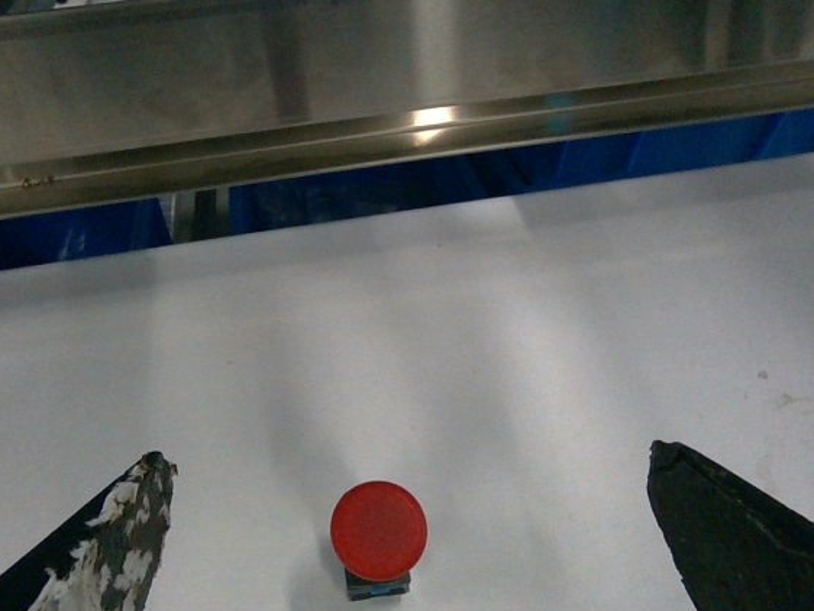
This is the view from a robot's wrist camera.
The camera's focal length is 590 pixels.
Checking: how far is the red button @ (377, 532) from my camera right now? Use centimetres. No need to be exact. 23 centimetres.
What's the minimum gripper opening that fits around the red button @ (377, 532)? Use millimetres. 38 millimetres wide.
